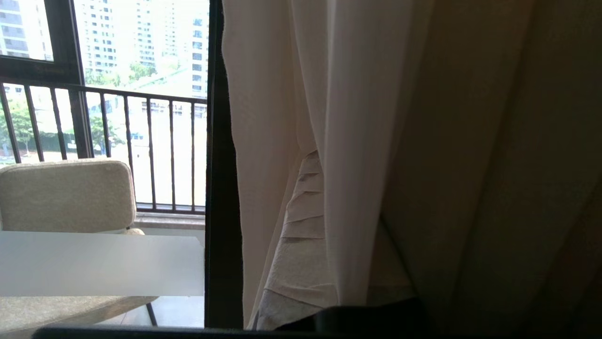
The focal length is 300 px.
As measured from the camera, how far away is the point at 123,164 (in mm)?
1580

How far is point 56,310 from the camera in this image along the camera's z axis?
3.848ft

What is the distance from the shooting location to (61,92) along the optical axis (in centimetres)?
172.6

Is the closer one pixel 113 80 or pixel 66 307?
pixel 66 307

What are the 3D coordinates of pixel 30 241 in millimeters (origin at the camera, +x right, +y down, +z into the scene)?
(-1328, 324, 1467)

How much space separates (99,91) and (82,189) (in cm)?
61.8

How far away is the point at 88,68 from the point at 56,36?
20.2cm

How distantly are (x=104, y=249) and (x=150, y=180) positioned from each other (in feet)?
1.773

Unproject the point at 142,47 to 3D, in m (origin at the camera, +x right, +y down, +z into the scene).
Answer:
(-0.926, -0.729, 1.723)

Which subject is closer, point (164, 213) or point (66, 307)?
point (66, 307)

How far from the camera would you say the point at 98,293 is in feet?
4.155

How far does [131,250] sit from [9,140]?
3.515 ft

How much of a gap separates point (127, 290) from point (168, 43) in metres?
1.322

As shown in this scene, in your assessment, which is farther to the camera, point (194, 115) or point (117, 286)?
point (194, 115)

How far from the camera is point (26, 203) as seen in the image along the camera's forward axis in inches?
55.23

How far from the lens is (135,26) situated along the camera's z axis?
5.517ft

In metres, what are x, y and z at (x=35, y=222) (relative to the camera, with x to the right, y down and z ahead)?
(-1.284, 0.226, 1.439)

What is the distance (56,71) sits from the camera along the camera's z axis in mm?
1699

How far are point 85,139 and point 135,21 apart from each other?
0.755m

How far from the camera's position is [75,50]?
1.677 m

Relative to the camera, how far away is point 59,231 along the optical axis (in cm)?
150.2
